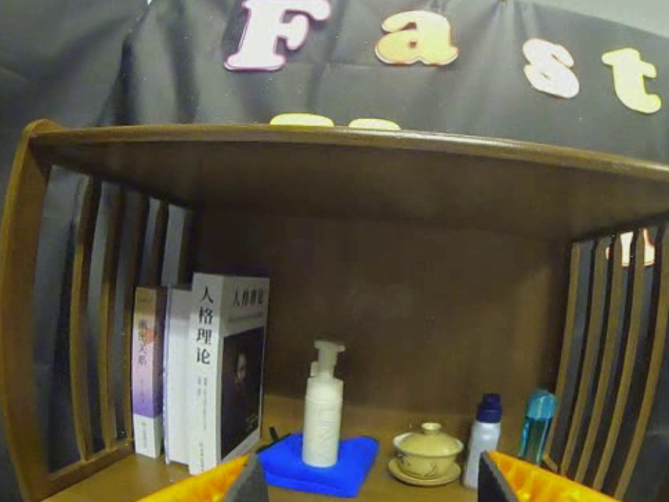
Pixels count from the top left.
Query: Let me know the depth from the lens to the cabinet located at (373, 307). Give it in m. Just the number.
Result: 0.596
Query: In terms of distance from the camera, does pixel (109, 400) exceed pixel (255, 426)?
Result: No.
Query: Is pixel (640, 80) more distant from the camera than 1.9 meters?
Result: No.
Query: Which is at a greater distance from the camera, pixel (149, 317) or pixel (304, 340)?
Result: pixel (304, 340)
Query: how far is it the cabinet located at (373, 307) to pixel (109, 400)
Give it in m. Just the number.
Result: 0.359
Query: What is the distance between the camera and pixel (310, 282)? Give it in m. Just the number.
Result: 0.611
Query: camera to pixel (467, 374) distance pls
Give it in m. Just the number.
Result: 0.570
